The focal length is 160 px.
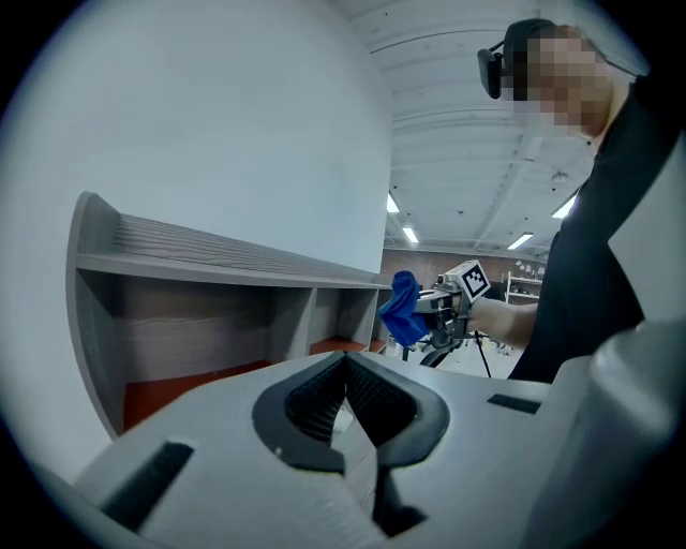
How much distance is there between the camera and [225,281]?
0.510 feet

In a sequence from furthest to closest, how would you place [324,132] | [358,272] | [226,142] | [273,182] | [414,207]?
1. [414,207]
2. [358,272]
3. [324,132]
4. [273,182]
5. [226,142]

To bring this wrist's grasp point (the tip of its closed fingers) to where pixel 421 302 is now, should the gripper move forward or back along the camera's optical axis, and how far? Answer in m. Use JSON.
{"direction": "forward", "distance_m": 0.193}

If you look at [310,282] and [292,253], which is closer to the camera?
[310,282]

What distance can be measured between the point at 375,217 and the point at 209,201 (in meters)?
0.71

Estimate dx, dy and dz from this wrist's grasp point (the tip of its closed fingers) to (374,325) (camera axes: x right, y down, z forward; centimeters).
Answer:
(15.1, 21.0, 67.2)

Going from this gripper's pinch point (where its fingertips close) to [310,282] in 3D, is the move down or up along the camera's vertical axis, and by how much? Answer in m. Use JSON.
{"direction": "up", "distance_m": 0.038}

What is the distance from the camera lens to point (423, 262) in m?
4.89

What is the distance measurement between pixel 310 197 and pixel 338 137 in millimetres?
297

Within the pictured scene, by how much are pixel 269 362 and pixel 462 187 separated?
3103 millimetres

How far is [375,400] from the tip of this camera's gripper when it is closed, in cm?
4.0

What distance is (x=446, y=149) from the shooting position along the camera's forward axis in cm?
144.4

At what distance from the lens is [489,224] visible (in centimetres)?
272.2

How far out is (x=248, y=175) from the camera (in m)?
0.28

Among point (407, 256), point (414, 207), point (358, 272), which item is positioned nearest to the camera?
point (358, 272)

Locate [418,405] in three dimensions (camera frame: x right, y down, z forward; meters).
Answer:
(0.030, 0.053, 0.050)

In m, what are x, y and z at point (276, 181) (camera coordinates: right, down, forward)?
(-0.156, -0.214, 0.333)

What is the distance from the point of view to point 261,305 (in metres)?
0.34

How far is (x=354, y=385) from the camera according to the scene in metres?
0.09

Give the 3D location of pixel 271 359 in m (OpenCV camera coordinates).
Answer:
(-0.165, 0.201, 0.332)

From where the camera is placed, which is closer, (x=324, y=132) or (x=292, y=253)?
(x=292, y=253)

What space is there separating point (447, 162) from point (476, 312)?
1.95m

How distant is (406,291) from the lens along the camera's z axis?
0.31 m

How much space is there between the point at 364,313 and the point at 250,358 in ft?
1.25

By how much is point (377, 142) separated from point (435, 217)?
3.18 m

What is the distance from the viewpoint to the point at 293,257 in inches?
14.96

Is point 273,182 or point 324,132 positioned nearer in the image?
point 273,182
